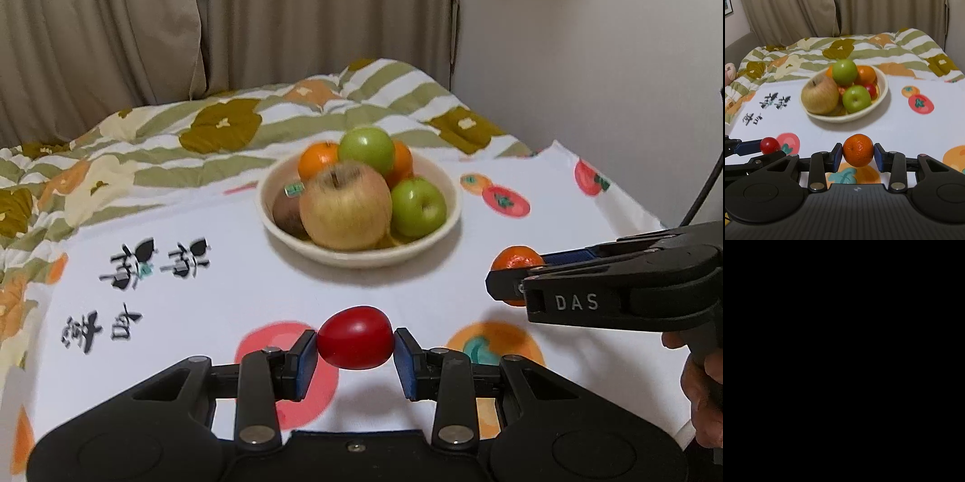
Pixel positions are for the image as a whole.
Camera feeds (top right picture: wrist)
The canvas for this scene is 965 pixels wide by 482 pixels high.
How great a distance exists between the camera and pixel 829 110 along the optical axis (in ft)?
0.80

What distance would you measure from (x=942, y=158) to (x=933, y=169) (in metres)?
0.15

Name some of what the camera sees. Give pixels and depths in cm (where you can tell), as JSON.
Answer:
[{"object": "mandarin", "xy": [858, 150], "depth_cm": 13.0}, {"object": "red tomato", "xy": [871, 89]}]

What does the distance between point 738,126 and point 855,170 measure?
1.220 ft

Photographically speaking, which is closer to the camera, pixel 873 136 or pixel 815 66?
pixel 873 136

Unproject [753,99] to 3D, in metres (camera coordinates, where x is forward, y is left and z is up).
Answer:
(0.407, 0.327, 0.068)

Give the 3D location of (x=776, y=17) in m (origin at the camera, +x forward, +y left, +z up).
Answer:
(1.072, 0.804, 1.114)

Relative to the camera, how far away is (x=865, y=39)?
0.95m

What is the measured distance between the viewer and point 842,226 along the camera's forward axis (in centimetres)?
3.6

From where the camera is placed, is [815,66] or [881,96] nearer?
[881,96]

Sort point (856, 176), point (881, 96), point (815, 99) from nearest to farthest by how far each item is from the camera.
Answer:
point (856, 176)
point (815, 99)
point (881, 96)

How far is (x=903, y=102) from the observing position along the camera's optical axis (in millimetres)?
274

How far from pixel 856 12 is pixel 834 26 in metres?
0.25

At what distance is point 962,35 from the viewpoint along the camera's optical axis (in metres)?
0.60

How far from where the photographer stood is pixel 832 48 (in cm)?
93.0

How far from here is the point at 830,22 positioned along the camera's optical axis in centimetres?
97.7

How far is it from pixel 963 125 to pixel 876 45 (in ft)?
2.55

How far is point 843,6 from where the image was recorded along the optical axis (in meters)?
0.89
